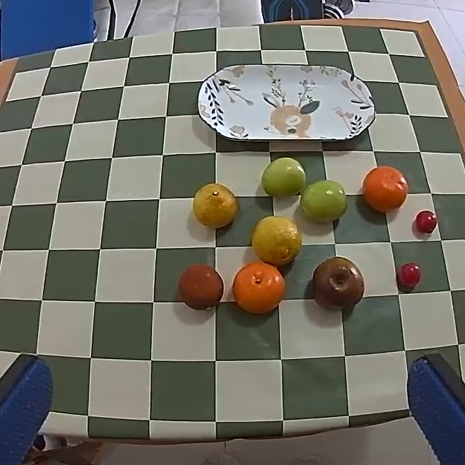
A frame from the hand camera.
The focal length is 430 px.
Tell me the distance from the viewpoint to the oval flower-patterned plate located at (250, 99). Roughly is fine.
The depth is 66 centimeters.
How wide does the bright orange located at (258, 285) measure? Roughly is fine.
Somewhere near 6 centimeters.
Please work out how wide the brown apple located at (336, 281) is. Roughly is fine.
I'd say 6 centimeters.
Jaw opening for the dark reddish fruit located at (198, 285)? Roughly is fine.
I'd put it at 5 centimeters.
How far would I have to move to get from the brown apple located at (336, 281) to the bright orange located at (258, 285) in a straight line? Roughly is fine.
It comes to 9 centimeters.
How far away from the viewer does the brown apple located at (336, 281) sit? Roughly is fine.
Somewhere near 49 centimeters.
